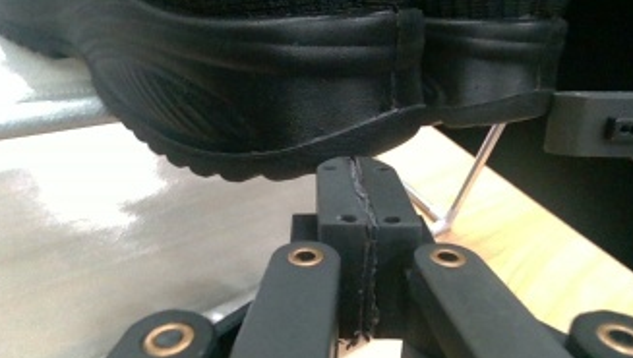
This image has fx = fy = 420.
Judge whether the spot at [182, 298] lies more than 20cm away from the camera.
Yes
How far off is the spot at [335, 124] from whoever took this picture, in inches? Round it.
The camera is separated from the spot at [335, 124] by 6in.
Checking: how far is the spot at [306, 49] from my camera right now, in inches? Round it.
Relative to the camera, the spot at [306, 49] sits at a depth of 5in.
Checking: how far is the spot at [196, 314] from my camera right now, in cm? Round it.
The distance from the camera to the spot at [196, 314] is 6cm.
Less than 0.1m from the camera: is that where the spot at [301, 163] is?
No
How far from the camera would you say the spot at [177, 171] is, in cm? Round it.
The spot at [177, 171] appears at a camera distance of 43cm.
